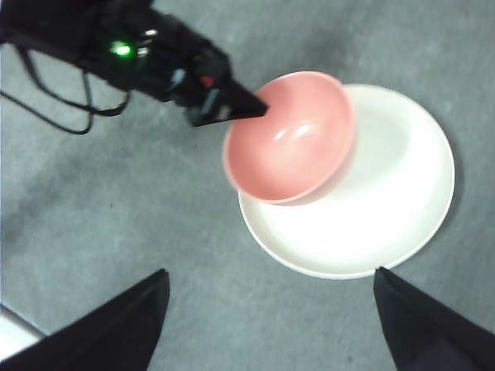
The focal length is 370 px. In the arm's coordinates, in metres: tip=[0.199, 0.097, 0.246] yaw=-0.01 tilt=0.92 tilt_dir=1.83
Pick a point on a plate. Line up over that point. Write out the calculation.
Plate: at (389, 206)
Spot straight below the gripper: (359, 353)
Offset right in the image ≈ 0.043 m
Offset up in the image ≈ 0.124 m
Image right, in the arm's axes = (cos(yaw), sin(yaw)) = (cos(-0.01), sin(-0.01)) = (1.000, -0.010)
Image up, in the arm's axes = (-sin(yaw), cos(yaw)) = (0.010, 1.000)
Move = offset right · image right + offset up · image up = 0.043 · (1.000, -0.010) + 0.124 · (0.010, 1.000) = (0.044, 0.124) m
Goal = tip + move = (0.199, 0.097) + (0.044, 0.124) = (0.243, 0.221) m
Length of the move = √(0.044² + 0.124²) = 0.132 m
Lined up before moving (within 0.02 m)? 0.132 ≥ 0.02, so no
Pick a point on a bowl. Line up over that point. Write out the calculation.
Bowl: at (285, 156)
Spot straight below the gripper: (359, 353)
Offset right in the image ≈ -0.046 m
Offset up in the image ≈ 0.173 m
Image right, in the arm's axes = (cos(yaw), sin(yaw)) = (cos(-0.01), sin(-0.01)) = (1.000, -0.010)
Image up, in the arm's axes = (-sin(yaw), cos(yaw)) = (0.010, 1.000)
Move = offset right · image right + offset up · image up = -0.046 · (1.000, -0.010) + 0.173 · (0.010, 1.000) = (-0.044, 0.173) m
Goal = tip + move = (0.199, 0.097) + (-0.044, 0.173) = (0.155, 0.270) m
Length of the move = √((-0.044)² + 0.173²) = 0.179 m
Lined up before moving (within 0.02 m)? 0.179 ≥ 0.02, so no
